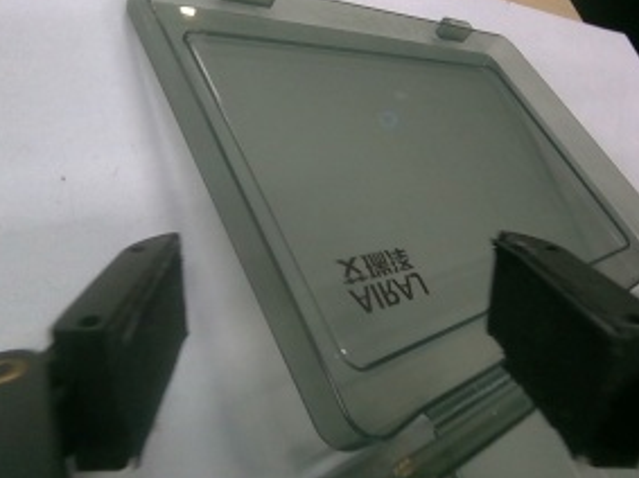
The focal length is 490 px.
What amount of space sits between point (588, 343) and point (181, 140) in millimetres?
103

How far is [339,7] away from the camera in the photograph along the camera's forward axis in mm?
193

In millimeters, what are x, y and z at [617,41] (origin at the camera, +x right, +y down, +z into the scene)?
(250, -166, 422)

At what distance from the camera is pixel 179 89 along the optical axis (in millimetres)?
128

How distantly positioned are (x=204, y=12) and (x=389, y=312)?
0.107m

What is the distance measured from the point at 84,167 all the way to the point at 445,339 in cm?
10.8

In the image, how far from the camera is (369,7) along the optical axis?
0.206 meters

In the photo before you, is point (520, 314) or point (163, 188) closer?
point (520, 314)

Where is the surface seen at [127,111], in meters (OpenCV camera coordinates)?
(-0.050, -0.033, 0.124)

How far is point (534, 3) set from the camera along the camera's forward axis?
1.347 ft

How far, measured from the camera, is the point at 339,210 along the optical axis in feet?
0.475

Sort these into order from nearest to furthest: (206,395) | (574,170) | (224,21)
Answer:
(206,395) < (224,21) < (574,170)

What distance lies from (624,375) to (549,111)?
0.717ft

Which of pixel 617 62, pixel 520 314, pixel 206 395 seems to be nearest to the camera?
pixel 520 314

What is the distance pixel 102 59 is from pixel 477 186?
0.465 feet

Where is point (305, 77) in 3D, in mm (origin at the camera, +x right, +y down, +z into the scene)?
(-5, -55, 167)

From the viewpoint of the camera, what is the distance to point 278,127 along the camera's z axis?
14.6cm

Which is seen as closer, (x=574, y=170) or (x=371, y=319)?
(x=371, y=319)

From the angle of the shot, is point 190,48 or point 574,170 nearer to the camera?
point 190,48

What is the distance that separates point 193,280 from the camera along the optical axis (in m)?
0.117

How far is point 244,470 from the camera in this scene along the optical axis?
4.20 inches

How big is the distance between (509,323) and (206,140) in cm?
8.2

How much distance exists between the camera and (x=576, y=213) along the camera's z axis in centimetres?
23.5
